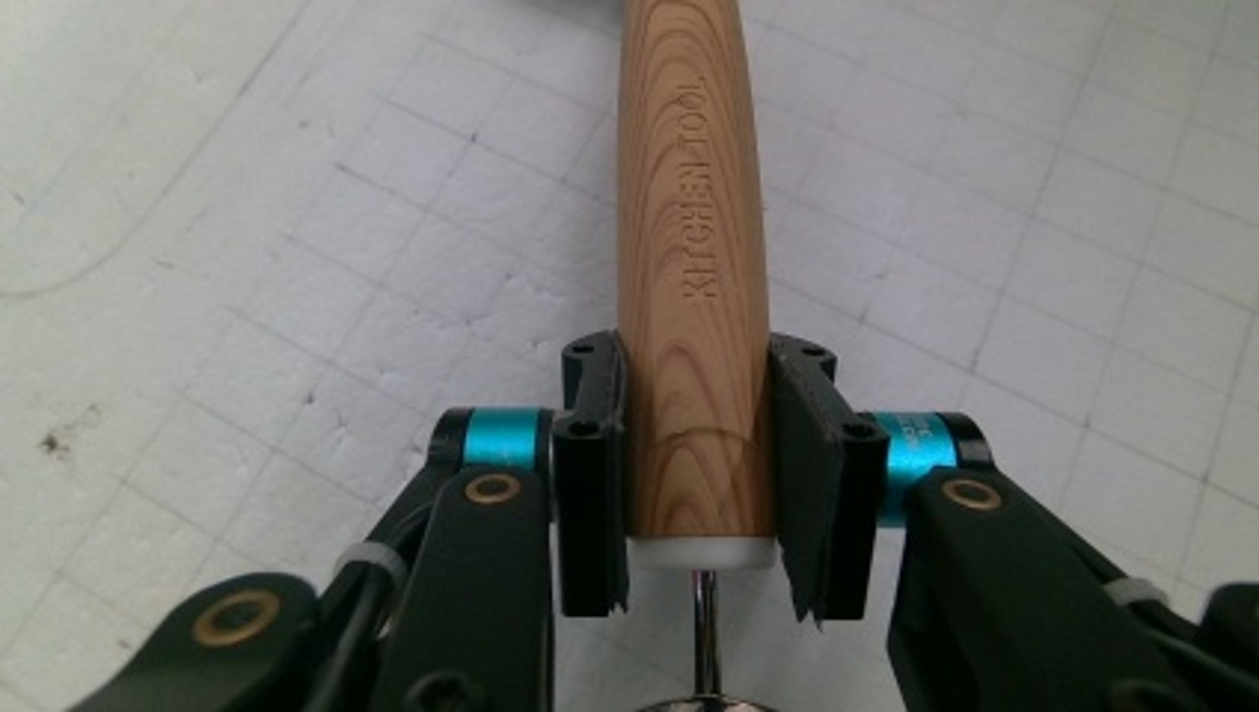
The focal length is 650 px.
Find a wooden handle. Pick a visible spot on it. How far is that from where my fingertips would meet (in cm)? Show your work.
Where the fingertips would meet: at (684, 397), depth ≈ 11.4 cm
Wooden handle: at (693, 318), depth ≈ 8.2 cm
Forward = object depth - fingertip depth = 8.2 - 11.4 = -3.2 cm
Right of the fingertips ≈ -0.2 cm
Down from the fingertips ≈ -1.2 cm
Distance = √(forward² + right² + down²) = √((-3.2)² + (-0.2)² + (-1.2)²) = 3.4 cm
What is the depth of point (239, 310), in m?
0.138
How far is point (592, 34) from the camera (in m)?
0.153
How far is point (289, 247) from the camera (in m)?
0.141
